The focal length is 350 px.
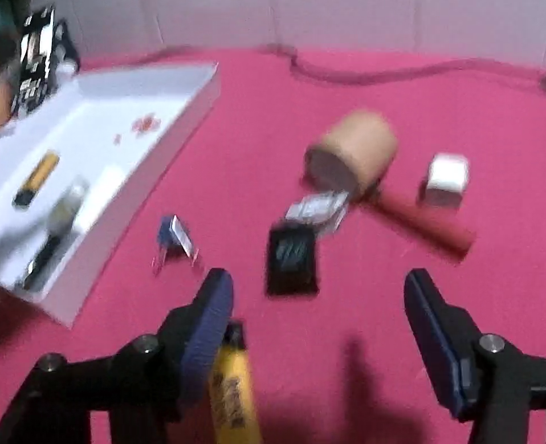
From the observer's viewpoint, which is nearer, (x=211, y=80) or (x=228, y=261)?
(x=228, y=261)

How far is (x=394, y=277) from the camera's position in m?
0.203

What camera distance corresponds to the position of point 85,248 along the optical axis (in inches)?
8.71

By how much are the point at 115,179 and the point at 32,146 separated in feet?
0.642

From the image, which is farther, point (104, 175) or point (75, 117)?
point (75, 117)

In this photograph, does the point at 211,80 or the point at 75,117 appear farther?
the point at 75,117

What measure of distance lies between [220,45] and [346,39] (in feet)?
0.640

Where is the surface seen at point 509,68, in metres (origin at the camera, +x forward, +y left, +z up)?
(0.348, -0.305, 0.195)

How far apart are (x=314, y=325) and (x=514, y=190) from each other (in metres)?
0.184

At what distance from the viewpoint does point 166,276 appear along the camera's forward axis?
0.769ft

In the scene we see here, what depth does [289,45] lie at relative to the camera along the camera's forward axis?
45.7 centimetres

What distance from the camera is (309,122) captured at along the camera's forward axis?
1.074 feet

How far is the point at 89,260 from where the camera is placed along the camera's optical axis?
0.748ft

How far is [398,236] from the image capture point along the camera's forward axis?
0.222 m

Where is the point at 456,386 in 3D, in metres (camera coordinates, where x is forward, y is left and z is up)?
(0.066, -0.040, -0.039)

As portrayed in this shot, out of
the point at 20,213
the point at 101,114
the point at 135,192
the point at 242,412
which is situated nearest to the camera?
the point at 242,412

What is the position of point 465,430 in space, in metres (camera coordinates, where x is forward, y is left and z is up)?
(0.134, -0.090, -0.108)

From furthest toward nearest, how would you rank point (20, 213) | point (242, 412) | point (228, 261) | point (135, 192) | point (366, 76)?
point (366, 76), point (20, 213), point (135, 192), point (228, 261), point (242, 412)

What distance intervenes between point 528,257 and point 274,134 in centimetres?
24.2

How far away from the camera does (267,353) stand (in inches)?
7.37

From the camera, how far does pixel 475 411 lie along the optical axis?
61 millimetres

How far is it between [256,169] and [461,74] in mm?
281
